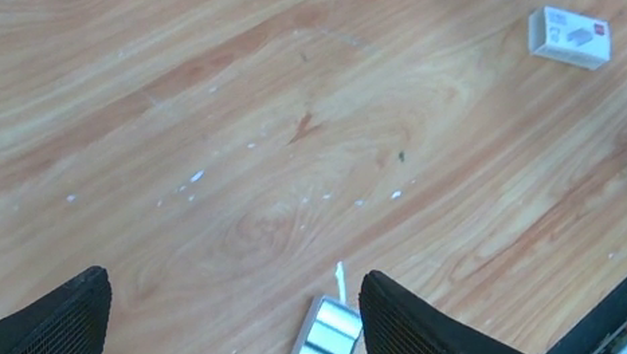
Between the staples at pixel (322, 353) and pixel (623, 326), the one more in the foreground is the staples at pixel (322, 353).
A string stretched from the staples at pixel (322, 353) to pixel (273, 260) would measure 2.3 inches.
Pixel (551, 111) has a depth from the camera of 17.1 inches.
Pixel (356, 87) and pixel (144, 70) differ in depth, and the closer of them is pixel (144, 70).
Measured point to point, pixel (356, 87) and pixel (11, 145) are 8.3 inches apart.
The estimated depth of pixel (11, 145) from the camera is 11.5 inches.
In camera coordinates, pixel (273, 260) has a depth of 13.0 inches.
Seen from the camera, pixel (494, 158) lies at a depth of 16.0 inches.
